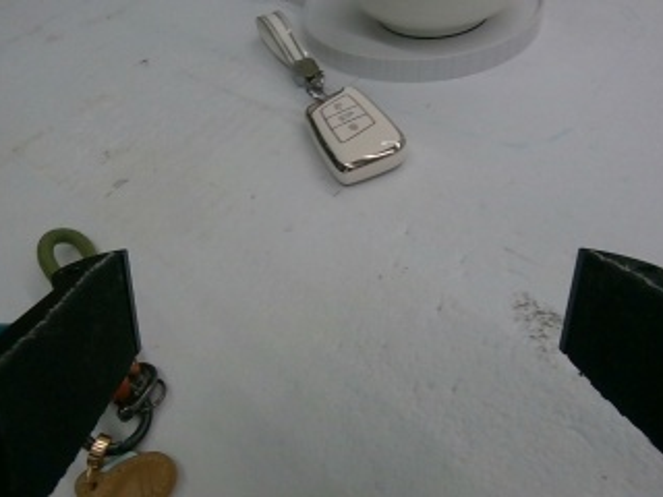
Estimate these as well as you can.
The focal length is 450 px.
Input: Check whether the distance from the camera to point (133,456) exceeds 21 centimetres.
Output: no
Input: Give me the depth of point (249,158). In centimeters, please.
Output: around 25.5 centimetres
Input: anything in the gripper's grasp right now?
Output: Nothing held between the jaws
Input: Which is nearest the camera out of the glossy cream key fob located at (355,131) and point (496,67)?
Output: the glossy cream key fob located at (355,131)
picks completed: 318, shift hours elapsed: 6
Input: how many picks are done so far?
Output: 318 picks are completed.
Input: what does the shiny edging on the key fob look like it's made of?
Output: It looks like chrome-finished metal or plated plastic.
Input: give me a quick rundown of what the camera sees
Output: Two dark gripper jaws sit open over a scuffed white surface. A cream key fob with a strap lies near the top, next to a round white base with a white object on it. At the lower left, partly hidden by the left jaw, is a keychain-like item with a green loop, metal rings and a tan tag.
